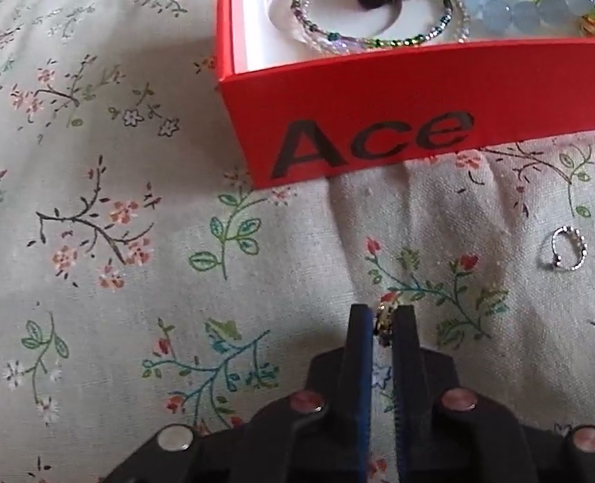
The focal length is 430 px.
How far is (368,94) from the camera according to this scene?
0.372 ft

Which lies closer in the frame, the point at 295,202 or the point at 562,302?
the point at 562,302

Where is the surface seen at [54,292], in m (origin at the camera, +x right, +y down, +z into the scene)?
(-0.093, 0.020, 0.142)

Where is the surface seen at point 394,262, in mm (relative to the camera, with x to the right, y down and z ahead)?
(33, 7, 142)

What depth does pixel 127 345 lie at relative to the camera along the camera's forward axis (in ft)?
0.447

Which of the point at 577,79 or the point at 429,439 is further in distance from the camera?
the point at 577,79

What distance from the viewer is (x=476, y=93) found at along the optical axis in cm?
11.8

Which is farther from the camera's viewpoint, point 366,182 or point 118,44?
point 118,44

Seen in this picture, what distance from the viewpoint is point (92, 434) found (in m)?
0.126

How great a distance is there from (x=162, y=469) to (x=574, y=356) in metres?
0.123

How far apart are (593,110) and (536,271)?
0.073 m

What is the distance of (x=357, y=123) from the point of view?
0.125 metres

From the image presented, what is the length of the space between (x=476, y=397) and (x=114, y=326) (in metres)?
0.118

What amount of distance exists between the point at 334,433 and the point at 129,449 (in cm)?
8.7

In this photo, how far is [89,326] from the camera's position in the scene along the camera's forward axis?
0.454 feet

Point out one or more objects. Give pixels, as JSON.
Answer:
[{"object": "small gold earring", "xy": [385, 313]}, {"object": "beaded bracelet", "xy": [378, 10]}, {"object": "silver ring", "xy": [569, 249]}]

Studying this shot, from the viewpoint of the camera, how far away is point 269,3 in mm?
145

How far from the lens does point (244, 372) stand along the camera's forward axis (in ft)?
0.430
